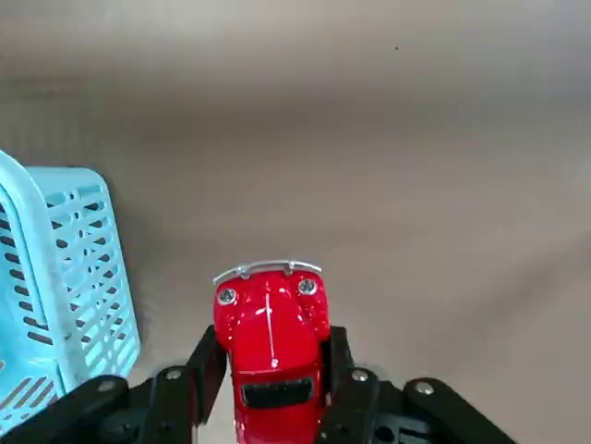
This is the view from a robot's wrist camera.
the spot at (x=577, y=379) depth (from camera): 19.3 inches
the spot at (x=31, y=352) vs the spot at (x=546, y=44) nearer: The spot at (x=546, y=44)
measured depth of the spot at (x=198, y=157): 16.4 inches
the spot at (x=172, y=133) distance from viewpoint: 16.1 inches
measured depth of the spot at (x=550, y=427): 20.0 inches
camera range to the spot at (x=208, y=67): 15.5 inches
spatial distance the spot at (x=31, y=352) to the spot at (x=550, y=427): 28.4 inches
